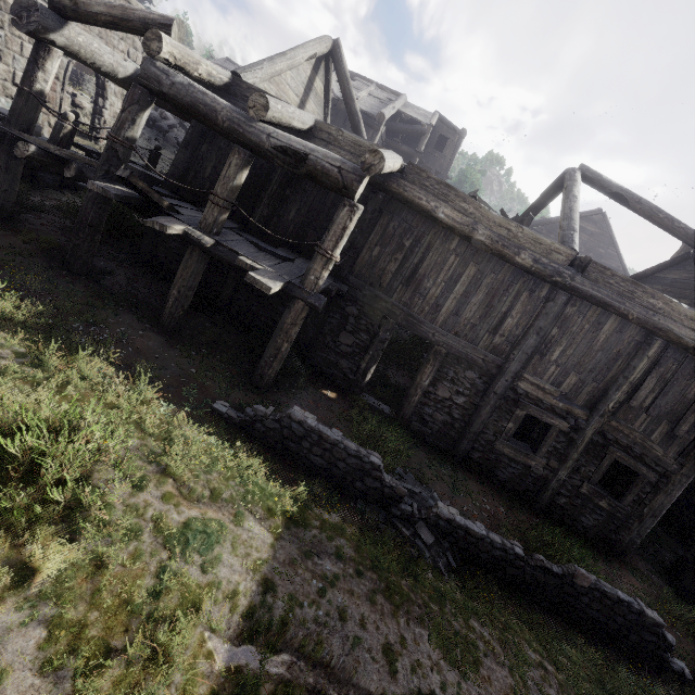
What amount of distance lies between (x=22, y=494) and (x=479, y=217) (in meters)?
8.79

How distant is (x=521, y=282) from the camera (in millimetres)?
8133

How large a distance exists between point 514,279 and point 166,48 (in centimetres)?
829

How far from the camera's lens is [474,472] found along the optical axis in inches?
362

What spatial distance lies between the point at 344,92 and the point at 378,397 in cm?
1092

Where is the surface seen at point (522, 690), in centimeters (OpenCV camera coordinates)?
(223, 435, 441)

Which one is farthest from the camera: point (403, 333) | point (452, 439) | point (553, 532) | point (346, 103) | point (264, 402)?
point (403, 333)

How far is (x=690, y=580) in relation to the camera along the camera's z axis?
9086 millimetres

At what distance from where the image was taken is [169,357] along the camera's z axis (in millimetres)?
6684

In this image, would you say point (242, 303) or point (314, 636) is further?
point (242, 303)

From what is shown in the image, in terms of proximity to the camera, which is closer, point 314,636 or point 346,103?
point 314,636

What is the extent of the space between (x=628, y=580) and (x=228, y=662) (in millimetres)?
9885

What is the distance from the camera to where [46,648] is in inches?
106

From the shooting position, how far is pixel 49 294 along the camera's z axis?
6.40 meters

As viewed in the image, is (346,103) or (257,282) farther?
(346,103)

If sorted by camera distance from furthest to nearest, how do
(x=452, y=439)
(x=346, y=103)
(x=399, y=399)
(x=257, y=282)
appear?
1. (x=346, y=103)
2. (x=399, y=399)
3. (x=452, y=439)
4. (x=257, y=282)

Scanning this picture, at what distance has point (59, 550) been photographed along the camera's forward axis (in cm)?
319

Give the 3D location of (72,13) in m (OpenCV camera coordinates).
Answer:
(-5.12, -6.21, 6.46)

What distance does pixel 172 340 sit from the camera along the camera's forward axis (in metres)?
7.21

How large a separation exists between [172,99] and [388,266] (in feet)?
17.5

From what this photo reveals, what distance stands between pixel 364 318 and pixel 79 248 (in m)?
6.32

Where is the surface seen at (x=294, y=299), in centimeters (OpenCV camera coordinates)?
(-103, -94, 678)

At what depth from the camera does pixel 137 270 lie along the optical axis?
8898 mm
